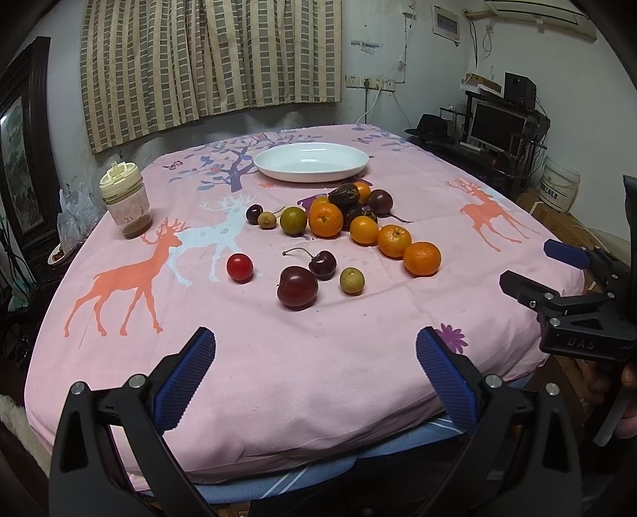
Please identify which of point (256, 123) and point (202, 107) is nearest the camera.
Point (202, 107)
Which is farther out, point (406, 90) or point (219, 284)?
Point (406, 90)
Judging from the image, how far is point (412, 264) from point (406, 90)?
62 in
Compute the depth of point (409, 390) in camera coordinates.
6 in
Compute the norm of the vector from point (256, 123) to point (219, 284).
48 in
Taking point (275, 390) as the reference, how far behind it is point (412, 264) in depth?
4 in
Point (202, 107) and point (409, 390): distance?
51 in
